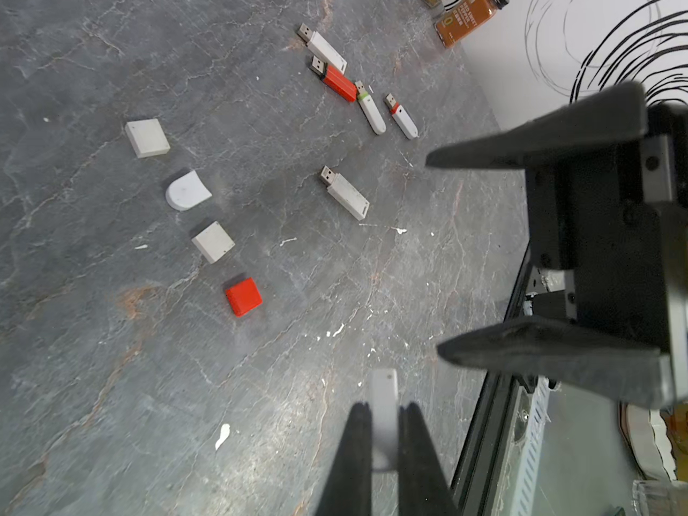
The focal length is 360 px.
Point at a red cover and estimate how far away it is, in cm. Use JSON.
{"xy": [243, 297], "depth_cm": 21.8}
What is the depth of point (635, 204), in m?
0.144
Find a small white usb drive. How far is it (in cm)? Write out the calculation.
Pixel: (383, 382)
Opposite edges: (381, 368), (387, 472)
Apparent size = √((387 − 381)² + (472 − 368)²) = 104 px
Physical size ≈ 2.7 cm
Distance = focal length × physical size ÷ apparent size = 360 × 2.7 ÷ 104 = 9.3 cm
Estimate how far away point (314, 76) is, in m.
0.333
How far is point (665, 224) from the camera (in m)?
0.133
